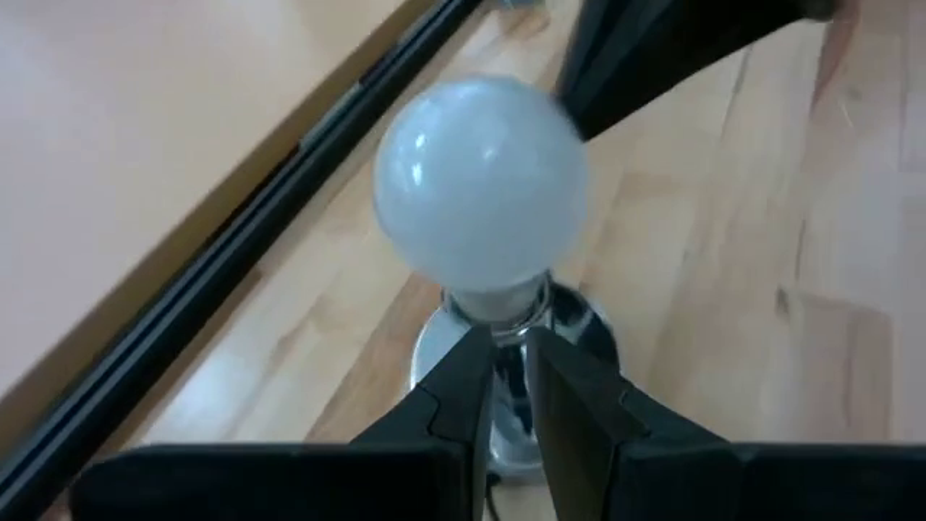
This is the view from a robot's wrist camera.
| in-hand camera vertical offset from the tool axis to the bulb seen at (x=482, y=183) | 0.04 meters up. |
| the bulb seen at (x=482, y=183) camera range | 0.11 meters. |
